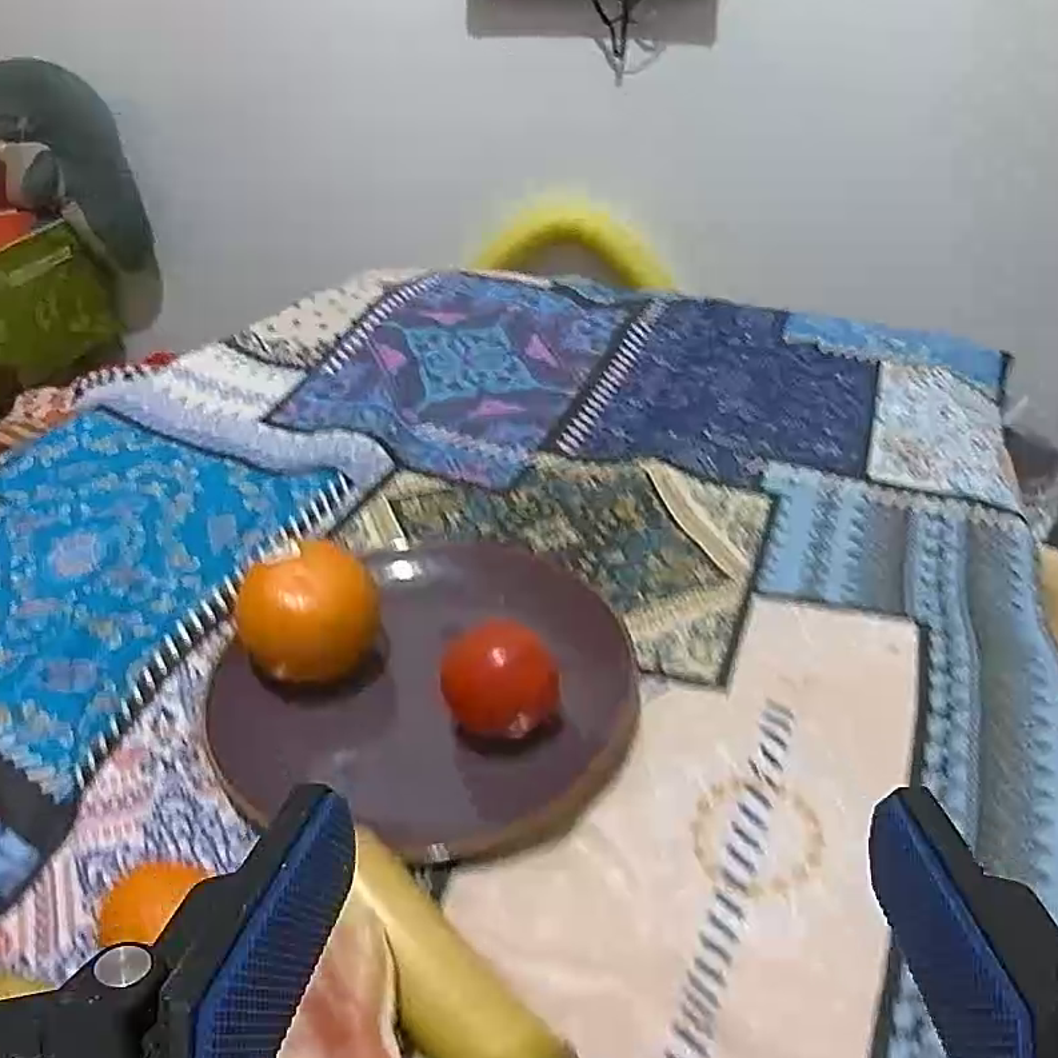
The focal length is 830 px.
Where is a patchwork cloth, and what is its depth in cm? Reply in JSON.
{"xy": [790, 507], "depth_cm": 51.5}
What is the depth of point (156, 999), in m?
0.067
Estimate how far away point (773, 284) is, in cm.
135.9
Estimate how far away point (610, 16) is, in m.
1.101
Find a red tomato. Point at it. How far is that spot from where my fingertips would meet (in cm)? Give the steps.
Where the fingertips would meet: pixel (614, 820), depth ≈ 12.9 cm
Red tomato: pixel (494, 675), depth ≈ 32.6 cm
Ahead = object depth - fingertip depth = 32.6 - 12.9 = 19.7 cm
Right of the fingertips ≈ -4.6 cm
Down from the fingertips ≈ -0.3 cm
Total distance = √(ahead² + right² + down²) = √(19.7² + (-4.6)² + (-0.3)²) = 20.2 cm
